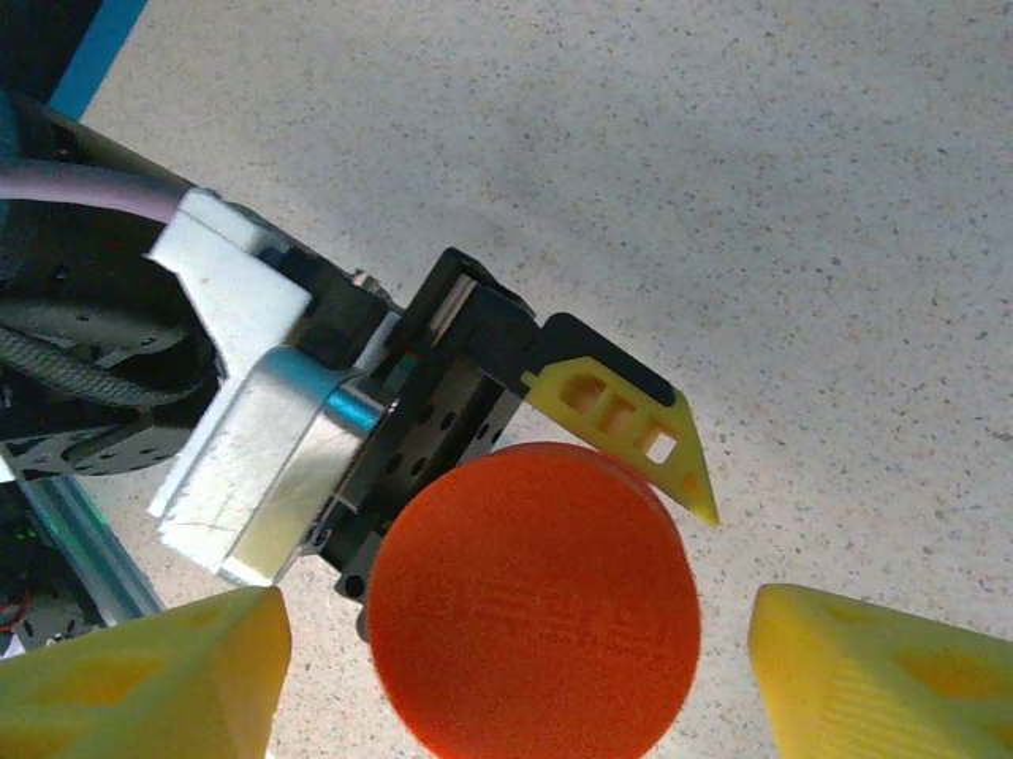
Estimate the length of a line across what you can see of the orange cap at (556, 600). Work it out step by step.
Real span ≈ 4.7 cm
Edge pixels: (369, 600), (697, 600)
Span in the image = 697 − 369 = 328 px
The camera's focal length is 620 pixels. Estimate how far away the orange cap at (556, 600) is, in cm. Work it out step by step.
Depth = focal length × real span ÷ span in the image = 620 × 4.7 ÷ 328 = 8.9 cm
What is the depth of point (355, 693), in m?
0.39
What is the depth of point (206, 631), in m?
0.07
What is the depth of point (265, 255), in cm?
11.5
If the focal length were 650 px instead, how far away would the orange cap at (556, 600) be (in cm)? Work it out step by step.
Depth = focal length × real span ÷ span in the image = 650 × 4.7 ÷ 328 = 9.3 cm
